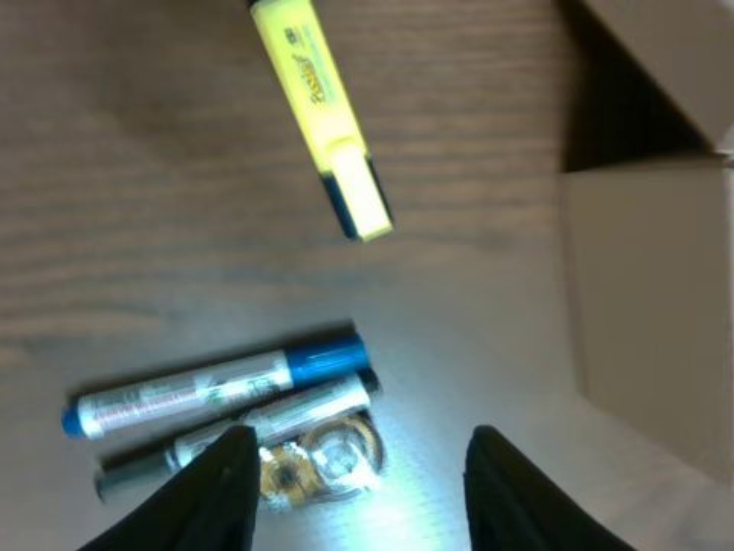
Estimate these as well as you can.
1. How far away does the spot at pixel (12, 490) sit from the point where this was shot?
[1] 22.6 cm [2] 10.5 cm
1
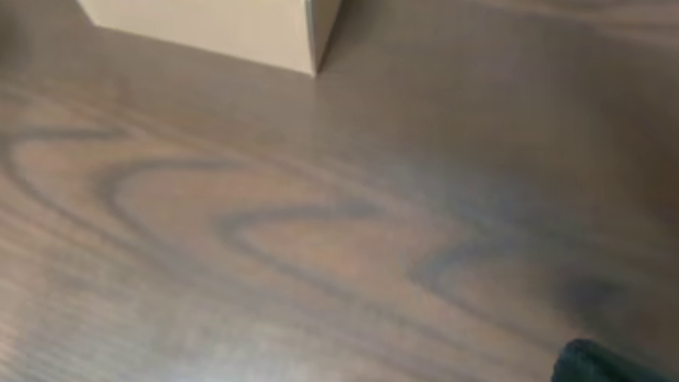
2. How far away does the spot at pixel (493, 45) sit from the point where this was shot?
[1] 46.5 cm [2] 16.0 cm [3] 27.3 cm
1
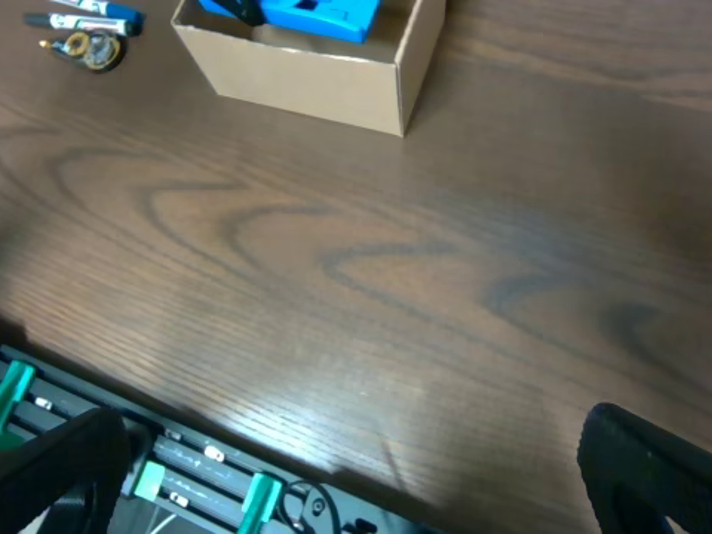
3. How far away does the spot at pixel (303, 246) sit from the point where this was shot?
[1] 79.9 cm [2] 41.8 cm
2
